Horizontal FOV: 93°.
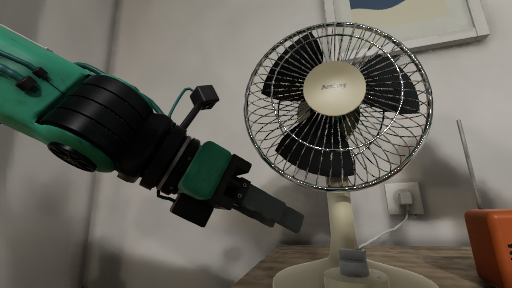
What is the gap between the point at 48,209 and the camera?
0.796 meters

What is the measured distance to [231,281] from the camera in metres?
0.736

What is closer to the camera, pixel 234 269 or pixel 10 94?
pixel 10 94

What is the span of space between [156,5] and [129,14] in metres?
0.147

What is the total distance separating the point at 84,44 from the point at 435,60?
1262 mm

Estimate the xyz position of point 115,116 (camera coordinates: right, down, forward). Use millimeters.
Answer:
(-120, -23, 207)

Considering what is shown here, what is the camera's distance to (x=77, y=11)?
3.173 feet

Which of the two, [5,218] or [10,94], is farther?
[5,218]

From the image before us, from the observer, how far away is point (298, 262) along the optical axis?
497 millimetres

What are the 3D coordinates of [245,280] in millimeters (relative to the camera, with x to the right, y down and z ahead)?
(-17, 221, 392)

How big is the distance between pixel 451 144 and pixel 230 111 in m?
0.665

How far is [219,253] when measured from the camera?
76.5cm

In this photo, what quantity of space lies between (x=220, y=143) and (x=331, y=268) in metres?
0.607

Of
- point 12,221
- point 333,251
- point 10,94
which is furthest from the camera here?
point 12,221

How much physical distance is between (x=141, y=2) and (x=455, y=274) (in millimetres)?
1420

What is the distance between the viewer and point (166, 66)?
99.7 cm

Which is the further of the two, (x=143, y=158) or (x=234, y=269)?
(x=234, y=269)

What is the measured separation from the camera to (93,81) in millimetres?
214

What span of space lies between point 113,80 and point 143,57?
3.136 ft

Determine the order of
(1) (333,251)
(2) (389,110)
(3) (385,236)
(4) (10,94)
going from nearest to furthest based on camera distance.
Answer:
1. (4) (10,94)
2. (2) (389,110)
3. (1) (333,251)
4. (3) (385,236)

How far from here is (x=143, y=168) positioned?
0.221 meters

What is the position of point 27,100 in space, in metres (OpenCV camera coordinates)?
(-0.179, -0.034, 0.190)

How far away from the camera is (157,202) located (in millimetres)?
868
